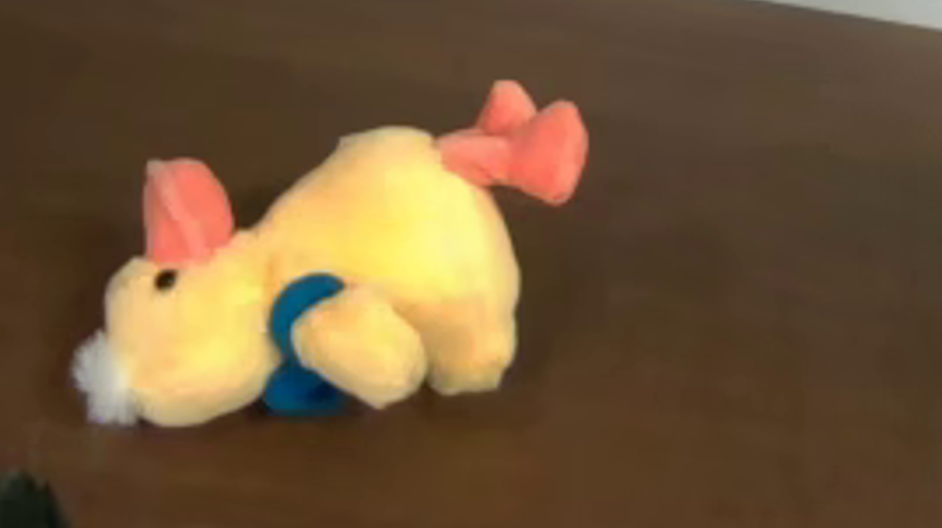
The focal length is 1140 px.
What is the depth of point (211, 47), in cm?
49.2
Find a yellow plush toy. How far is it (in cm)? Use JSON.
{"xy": [302, 312], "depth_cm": 30.1}
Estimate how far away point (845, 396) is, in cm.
36.0
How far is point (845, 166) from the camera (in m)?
0.484
